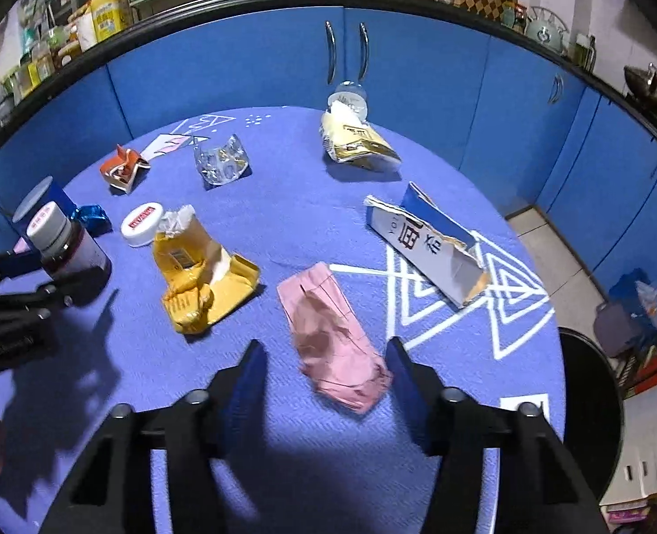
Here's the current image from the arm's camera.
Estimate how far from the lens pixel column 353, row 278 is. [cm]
15.1
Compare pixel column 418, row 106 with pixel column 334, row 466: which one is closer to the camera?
pixel column 334, row 466
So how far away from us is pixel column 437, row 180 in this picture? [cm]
21.0
